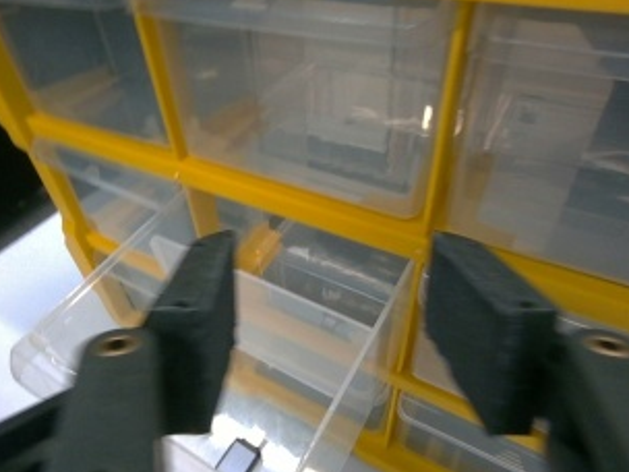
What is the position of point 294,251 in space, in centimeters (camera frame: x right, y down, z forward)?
(-1.0, 0.8, 23.0)

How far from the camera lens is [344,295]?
235mm

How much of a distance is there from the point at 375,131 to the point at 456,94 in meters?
0.033

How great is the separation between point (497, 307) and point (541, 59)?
69mm

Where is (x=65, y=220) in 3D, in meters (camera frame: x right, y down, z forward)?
(-0.180, -0.011, 0.313)

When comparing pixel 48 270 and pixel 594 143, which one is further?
pixel 48 270

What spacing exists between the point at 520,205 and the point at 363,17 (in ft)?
0.253

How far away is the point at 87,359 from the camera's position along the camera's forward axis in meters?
0.063

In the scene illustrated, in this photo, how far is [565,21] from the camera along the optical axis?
0.105 metres

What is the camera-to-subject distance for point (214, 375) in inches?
3.11

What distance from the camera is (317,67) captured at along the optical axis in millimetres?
155

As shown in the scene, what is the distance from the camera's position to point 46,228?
1.678 feet

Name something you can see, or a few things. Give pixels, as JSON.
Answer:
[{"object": "drawer", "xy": [104, 323]}]

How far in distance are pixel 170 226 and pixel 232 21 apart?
0.111 m

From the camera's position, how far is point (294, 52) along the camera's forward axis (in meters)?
0.156

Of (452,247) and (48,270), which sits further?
(48,270)

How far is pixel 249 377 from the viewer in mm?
338

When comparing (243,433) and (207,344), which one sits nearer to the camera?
(207,344)
